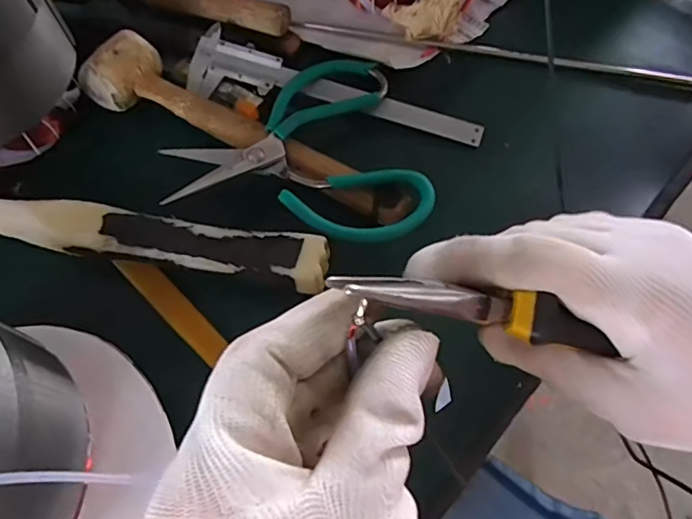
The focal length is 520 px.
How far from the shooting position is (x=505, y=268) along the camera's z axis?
7.08 inches

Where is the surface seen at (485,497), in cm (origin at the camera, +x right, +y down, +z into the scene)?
(12.4, 21.0, 46.1)

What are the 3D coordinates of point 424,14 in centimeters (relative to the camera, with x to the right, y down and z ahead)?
(6.1, -18.9, 40.4)

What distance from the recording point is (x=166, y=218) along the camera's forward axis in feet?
1.098

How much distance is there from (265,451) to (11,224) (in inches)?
11.64

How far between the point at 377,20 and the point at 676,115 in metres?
0.244

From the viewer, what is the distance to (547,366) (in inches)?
7.71

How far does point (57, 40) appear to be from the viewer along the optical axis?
0.369m

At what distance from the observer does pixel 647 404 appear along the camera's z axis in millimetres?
179

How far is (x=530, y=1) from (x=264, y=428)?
0.460 metres

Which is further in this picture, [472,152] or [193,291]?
[472,152]

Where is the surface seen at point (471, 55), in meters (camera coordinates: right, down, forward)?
(0.101, -0.164, 0.421)

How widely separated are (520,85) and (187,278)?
28.5 centimetres

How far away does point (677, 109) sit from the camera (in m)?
0.389

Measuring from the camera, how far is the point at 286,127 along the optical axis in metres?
0.372

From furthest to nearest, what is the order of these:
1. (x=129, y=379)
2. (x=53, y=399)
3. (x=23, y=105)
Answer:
1. (x=23, y=105)
2. (x=129, y=379)
3. (x=53, y=399)

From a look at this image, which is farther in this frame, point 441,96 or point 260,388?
point 441,96

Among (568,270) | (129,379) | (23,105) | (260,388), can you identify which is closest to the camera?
(260,388)

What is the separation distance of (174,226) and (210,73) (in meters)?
0.142

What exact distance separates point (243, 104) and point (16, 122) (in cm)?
15.8

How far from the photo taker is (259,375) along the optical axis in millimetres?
146

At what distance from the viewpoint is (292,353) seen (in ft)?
0.500

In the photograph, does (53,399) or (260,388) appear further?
(53,399)
